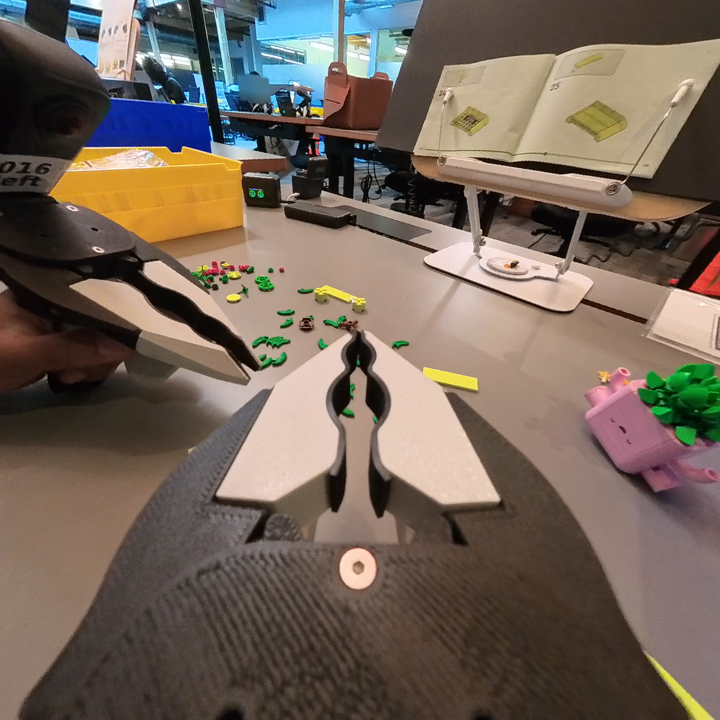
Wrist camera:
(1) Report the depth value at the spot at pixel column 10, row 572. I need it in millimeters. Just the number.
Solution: 144
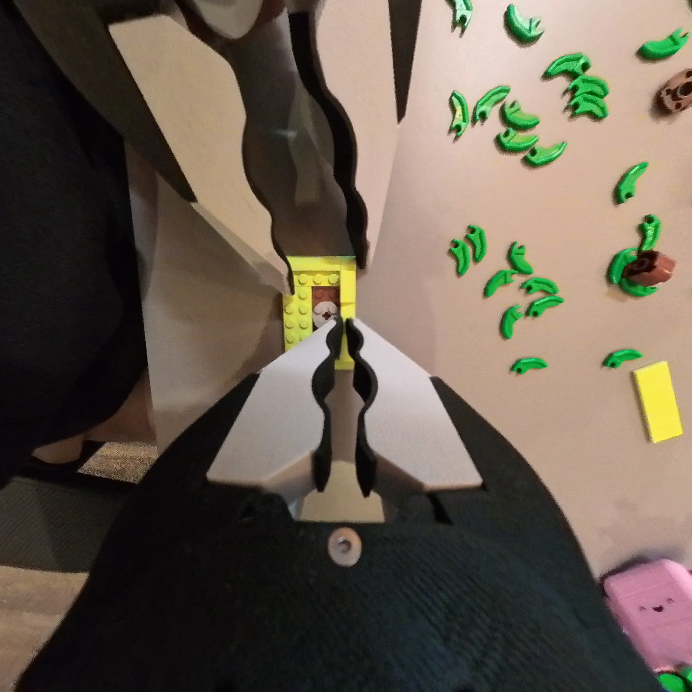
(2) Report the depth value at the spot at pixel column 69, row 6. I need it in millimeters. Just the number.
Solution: 61
